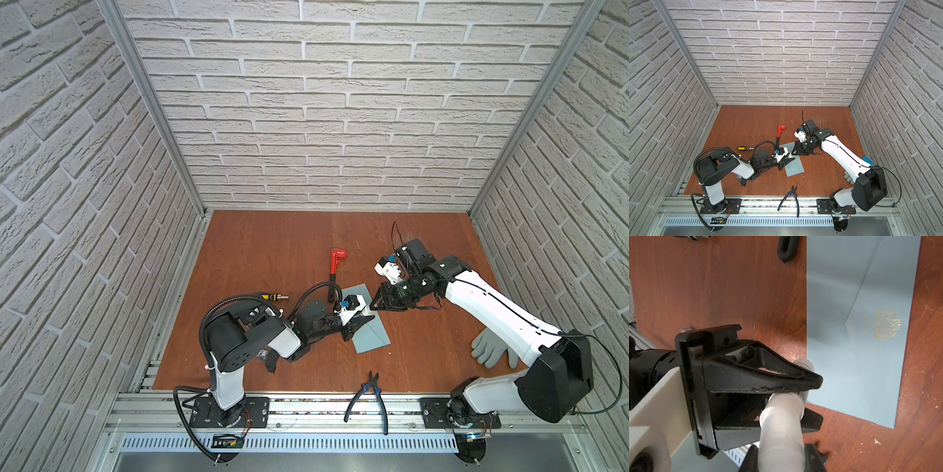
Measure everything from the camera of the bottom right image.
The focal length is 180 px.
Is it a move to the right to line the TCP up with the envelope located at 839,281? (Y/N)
Y
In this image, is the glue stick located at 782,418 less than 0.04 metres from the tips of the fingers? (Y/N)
Y
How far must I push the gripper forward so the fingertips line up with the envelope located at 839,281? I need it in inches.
6.0 inches
